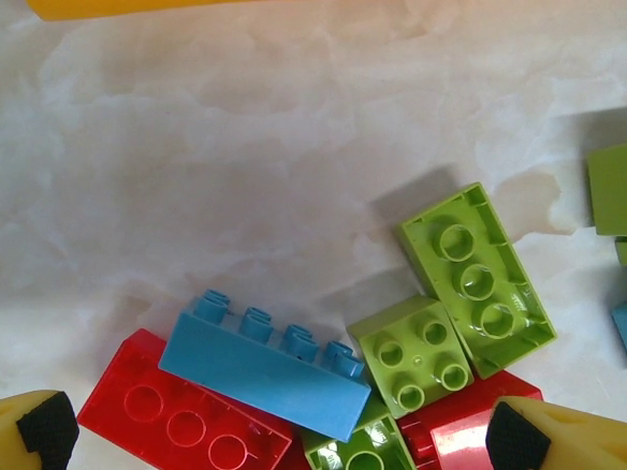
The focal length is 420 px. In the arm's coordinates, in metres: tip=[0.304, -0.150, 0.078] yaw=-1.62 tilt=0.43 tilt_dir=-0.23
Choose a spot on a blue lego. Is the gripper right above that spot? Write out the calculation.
Blue lego: at (275, 370)
Spot straight below the gripper: (270, 370)
Gap right in the picture: about 0.002 m
Gap up in the picture: about 0.000 m
Picture right, in the arm's axes = (cos(yaw), sin(yaw)) = (cos(-1.62), sin(-1.62)) = (-0.049, -0.999)
Picture up, in the arm's axes = (-sin(yaw), cos(yaw)) = (0.999, -0.049)
Move = gap right * picture right + gap up * picture up = 0.002 * (-0.049, -0.999) + 0.000 * (0.999, -0.049) = (0.000, -0.002) m
New position = tip + move = (0.304, -0.150) + (0.000, -0.002) = (0.304, -0.152) m
Length of the move = sqrt(0.000^2 + (-0.002)^2) = 0.002 m
Lined up (within 0.02 m)? 0.002 < 0.02, so yes
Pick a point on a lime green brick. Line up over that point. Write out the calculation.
Lime green brick: at (416, 358)
Spot straight below the gripper: (270, 370)
Gap right in the picture: about 0.050 m
Gap up in the picture: about -0.001 m
Picture right, in the arm's axes = (cos(yaw), sin(yaw)) = (cos(-1.62), sin(-1.62)) = (-0.049, -0.999)
Picture up, in the arm's axes = (-sin(yaw), cos(yaw)) = (0.999, -0.049)
Move = gap right * picture right + gap up * picture up = 0.050 * (-0.049, -0.999) + (-0.001) * (0.999, -0.049) = (-0.003, -0.050) m
New position = tip + move = (0.304, -0.150) + (-0.003, -0.050) = (0.301, -0.200) m
Length of the move = sqrt((-0.003)^2 + (-0.050)^2) = 0.050 m
Lined up before the move (within 0.02 m)? 0.050 >= 0.02, so no
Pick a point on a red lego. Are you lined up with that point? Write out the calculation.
Red lego: at (217, 444)
Spot straight below the gripper: (270, 370)
Gap right in the picture: about -0.017 m
Gap up in the picture: about -0.029 m
Picture right, in the arm's axes = (cos(yaw), sin(yaw)) = (cos(-1.62), sin(-1.62)) = (-0.049, -0.999)
Picture up, in the arm's axes = (-sin(yaw), cos(yaw)) = (0.999, -0.049)
Move = gap right * picture right + gap up * picture up = -0.017 * (-0.049, -0.999) + (-0.029) * (0.999, -0.049) = (-0.028, 0.018) m
New position = tip + move = (0.304, -0.150) + (-0.028, 0.018) = (0.276, -0.132) m
Length of the move = sqrt((-0.028)^2 + 0.018^2) = 0.033 m
Lined up (within 0.02 m)? 0.033 >= 0.02, so no
